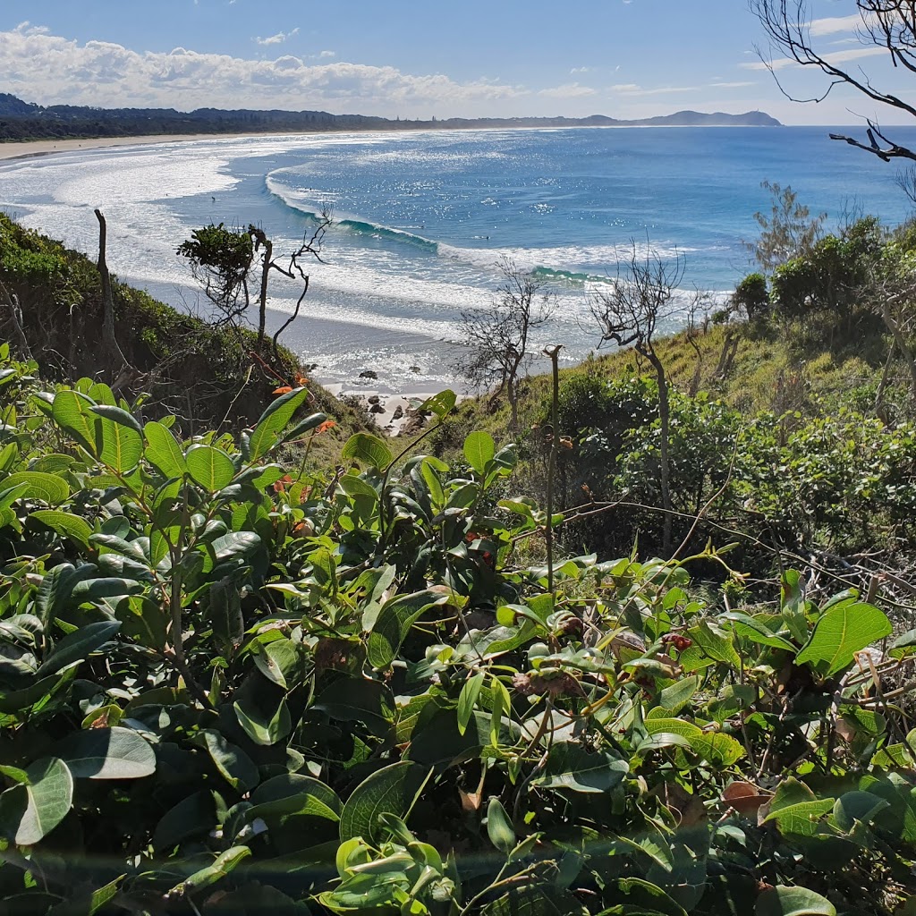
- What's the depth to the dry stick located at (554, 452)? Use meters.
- 3.01 m
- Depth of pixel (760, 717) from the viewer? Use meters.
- 2.94 m
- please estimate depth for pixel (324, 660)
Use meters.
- 2.93 m
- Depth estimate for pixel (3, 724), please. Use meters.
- 2.86 m
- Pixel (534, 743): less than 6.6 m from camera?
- yes
